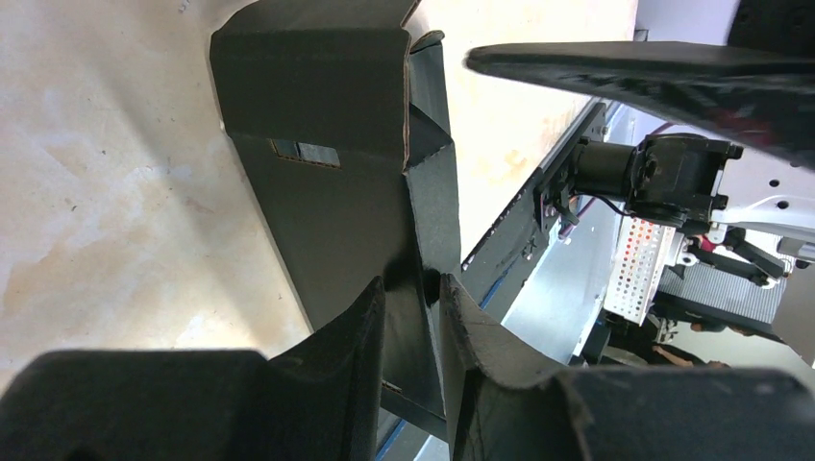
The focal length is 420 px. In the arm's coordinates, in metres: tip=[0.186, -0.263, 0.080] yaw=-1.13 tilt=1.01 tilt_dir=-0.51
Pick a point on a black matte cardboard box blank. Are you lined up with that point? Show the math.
Black matte cardboard box blank: at (332, 95)
Spot straight below the gripper: (414, 284)
Error right in the picture: about -0.023 m
Error up in the picture: about 0.065 m
Picture right, in the arm's axes = (cos(yaw), sin(yaw)) = (cos(-1.13), sin(-1.13)) = (0.427, -0.904)
Picture up, in the arm's axes = (-sin(yaw), cos(yaw)) = (0.904, 0.427)
Move = error right * picture right + error up * picture up = -0.023 * (0.427, -0.904) + 0.065 * (0.904, 0.427) = (0.049, 0.049) m
New position = tip + move = (0.186, -0.263) + (0.049, 0.049) = (0.235, -0.214) m
Length of the move = sqrt(0.049^2 + 0.049^2) = 0.069 m
Lined up (within 0.02 m)? 0.069 >= 0.02, so no
